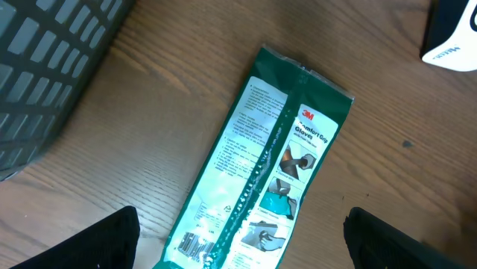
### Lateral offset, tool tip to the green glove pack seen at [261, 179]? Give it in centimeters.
right: 2.5

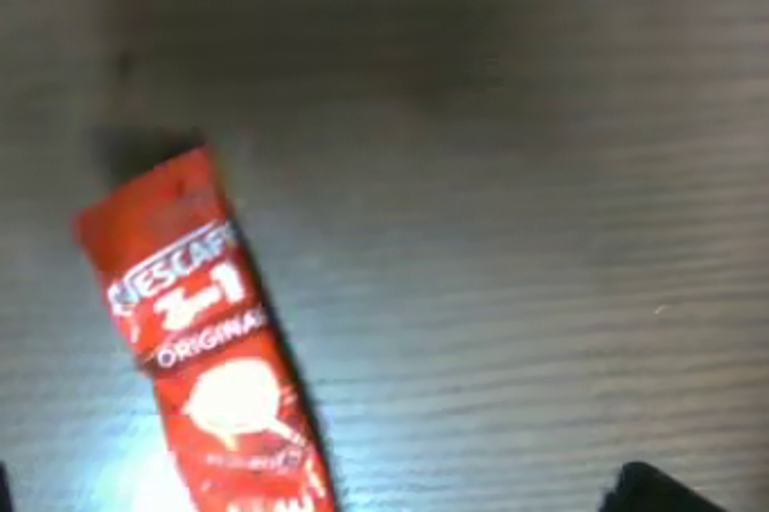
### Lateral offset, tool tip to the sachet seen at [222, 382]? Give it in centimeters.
left: 1.6

